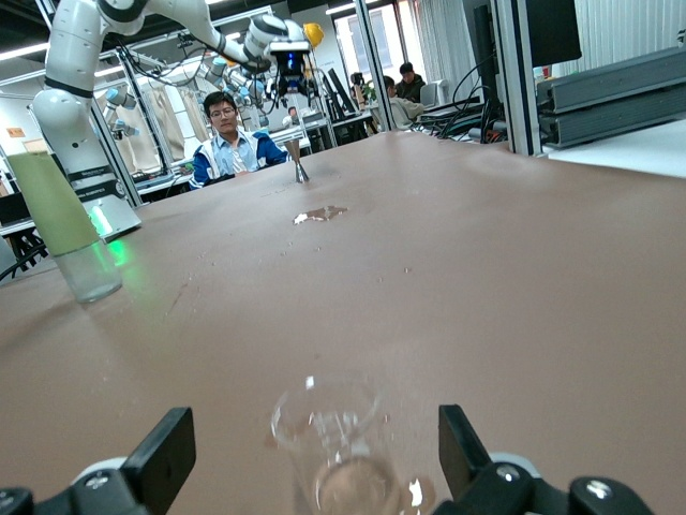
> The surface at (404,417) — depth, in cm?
~25.1cm
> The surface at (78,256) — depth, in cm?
~62.9cm
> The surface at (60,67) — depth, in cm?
~103.4cm
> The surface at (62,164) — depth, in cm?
~108.5cm
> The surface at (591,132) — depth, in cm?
~77.7cm
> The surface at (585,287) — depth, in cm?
~32.5cm
